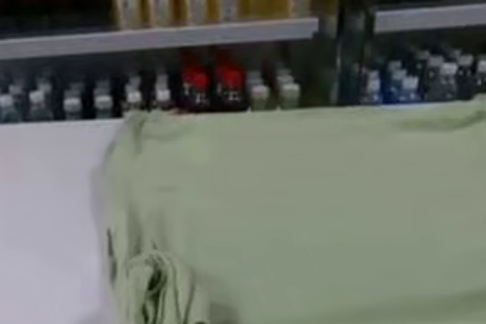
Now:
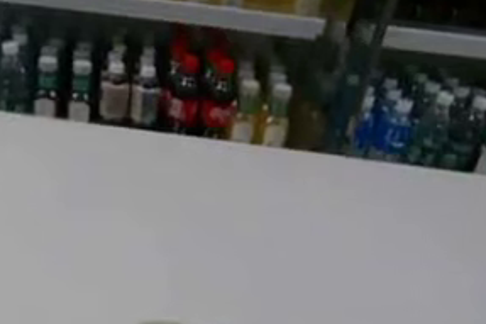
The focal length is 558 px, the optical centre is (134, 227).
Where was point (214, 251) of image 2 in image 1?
[213, 185]
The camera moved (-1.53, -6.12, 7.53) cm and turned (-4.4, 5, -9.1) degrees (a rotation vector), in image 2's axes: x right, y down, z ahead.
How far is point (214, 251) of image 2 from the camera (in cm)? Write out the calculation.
Same point in image 1: (213, 185)
Lens distortion: small
With the camera's turn undone = (213, 185) rotated by (4.4, -5, 9.1) degrees = (173, 152)
Shift in y = 152 - 251 = -99 px
Pixels from centre = 152 - 227 = -75 px
Depth = (focal length * move down - pixels from centre * move ahead) / shift = (558 * (-6.12) - (-75) * 7.53) / (-99) = (-3414.96 - (-564.75)) / (-99) = -2850.21 / (-99) = 28.8 cm
